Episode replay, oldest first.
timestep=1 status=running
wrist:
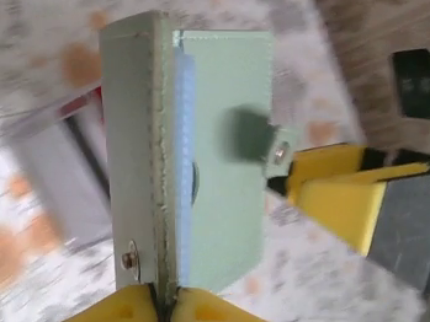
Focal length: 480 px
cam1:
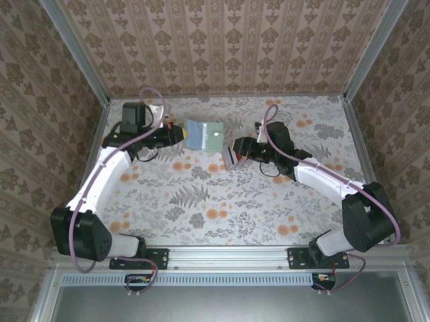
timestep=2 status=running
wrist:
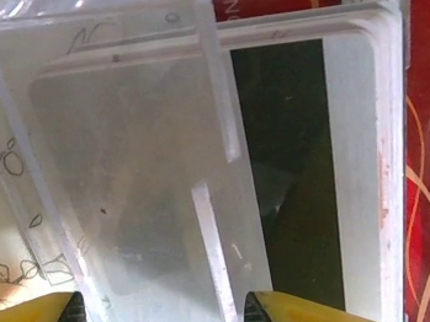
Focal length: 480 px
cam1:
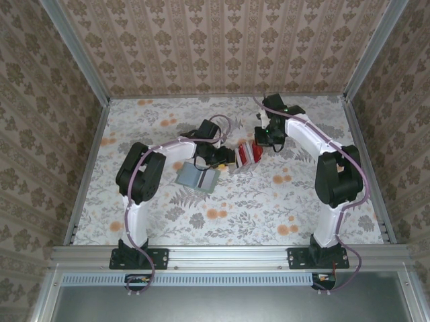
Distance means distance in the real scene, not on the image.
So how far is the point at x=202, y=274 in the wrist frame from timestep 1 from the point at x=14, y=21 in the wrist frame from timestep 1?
approx 0.273 meters

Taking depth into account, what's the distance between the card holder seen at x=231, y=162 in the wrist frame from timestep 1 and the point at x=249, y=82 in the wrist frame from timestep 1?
That's roughly 0.032 meters.

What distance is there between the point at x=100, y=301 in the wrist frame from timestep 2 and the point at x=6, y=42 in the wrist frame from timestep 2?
roughly 0.062 meters

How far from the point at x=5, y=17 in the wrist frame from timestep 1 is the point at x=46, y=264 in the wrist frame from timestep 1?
approx 0.190 meters

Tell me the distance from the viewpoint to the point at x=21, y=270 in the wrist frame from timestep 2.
Estimated at 0.097 meters.

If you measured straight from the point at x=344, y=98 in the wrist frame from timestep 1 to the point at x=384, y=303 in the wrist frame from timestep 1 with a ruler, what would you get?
Best guess: 0.301 meters.

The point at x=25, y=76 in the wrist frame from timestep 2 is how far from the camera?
Approximately 0.082 meters.

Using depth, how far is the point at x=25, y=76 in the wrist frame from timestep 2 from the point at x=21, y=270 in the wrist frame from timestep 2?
Roughly 0.041 meters in a straight line.

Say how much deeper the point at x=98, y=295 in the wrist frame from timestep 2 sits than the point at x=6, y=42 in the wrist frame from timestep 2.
About 0.029 meters.

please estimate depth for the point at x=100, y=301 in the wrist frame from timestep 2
Depth: 0.110 meters.

